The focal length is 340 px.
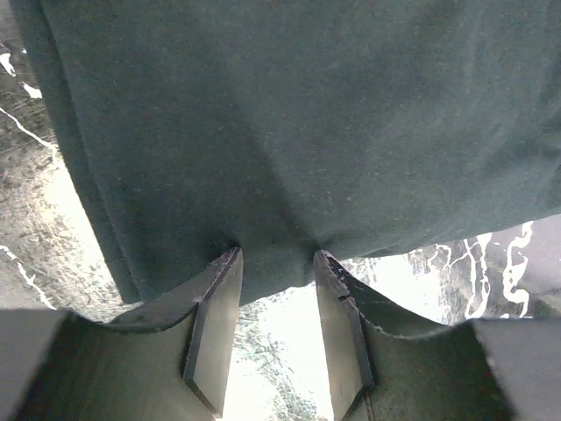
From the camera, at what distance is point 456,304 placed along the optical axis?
9.81 inches

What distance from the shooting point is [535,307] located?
0.289 m

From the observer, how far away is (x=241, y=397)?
0.687 feet

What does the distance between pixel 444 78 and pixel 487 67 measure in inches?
0.99

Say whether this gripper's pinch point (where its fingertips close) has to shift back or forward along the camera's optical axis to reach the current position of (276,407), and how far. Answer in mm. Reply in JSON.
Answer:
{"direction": "forward", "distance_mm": 74}

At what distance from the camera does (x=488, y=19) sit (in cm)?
13.6

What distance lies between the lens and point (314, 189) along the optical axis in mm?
143

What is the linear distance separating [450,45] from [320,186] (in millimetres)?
74

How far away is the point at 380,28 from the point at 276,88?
1.73 inches

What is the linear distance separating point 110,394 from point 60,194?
11.7 centimetres

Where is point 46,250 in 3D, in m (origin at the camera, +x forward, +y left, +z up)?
(0.141, 0.098, -0.015)

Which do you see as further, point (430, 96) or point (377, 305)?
point (430, 96)

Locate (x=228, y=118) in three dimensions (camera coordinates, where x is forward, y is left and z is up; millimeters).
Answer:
(128, 20, 36)

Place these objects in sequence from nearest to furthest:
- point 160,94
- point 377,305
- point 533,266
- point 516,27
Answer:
point 377,305
point 160,94
point 516,27
point 533,266

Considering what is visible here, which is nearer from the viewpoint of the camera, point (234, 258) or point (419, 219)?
point (234, 258)

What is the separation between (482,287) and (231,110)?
23.0 centimetres

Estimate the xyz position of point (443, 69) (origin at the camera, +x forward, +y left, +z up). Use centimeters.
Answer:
(13.3, -6.3, 5.7)

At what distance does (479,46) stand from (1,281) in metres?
0.218

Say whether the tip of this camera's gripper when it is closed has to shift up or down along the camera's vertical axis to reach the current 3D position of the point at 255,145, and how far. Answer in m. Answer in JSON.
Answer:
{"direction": "up", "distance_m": 0.046}

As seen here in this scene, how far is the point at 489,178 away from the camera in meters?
0.158

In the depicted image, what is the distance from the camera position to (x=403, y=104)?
13.4 cm

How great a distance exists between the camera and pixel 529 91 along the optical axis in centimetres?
15.8

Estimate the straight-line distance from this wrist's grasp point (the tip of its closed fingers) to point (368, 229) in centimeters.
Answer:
4.3

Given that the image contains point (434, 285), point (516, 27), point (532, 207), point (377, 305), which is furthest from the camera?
point (434, 285)

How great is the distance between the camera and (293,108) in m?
0.131

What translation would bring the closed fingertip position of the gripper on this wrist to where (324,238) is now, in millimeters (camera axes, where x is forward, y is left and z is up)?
(5, -21, 8)

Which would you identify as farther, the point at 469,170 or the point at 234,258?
the point at 469,170
